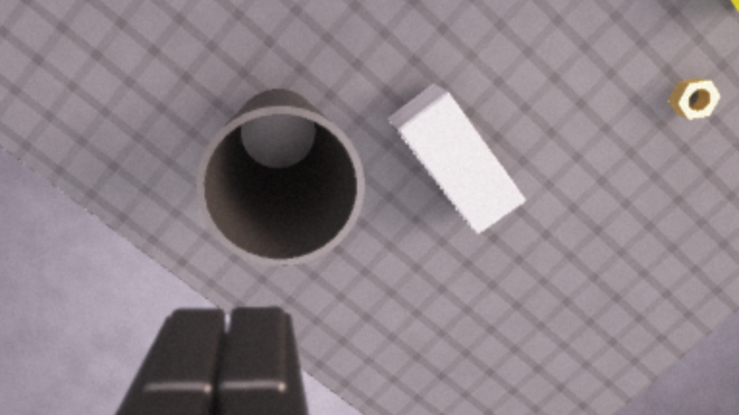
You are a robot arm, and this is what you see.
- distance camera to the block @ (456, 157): 32.7 centimetres.
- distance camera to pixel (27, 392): 107.2 centimetres.
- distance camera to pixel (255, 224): 27.4 centimetres.
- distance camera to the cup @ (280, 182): 32.4 centimetres.
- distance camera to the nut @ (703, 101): 36.5 centimetres.
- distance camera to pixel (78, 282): 101.4 centimetres.
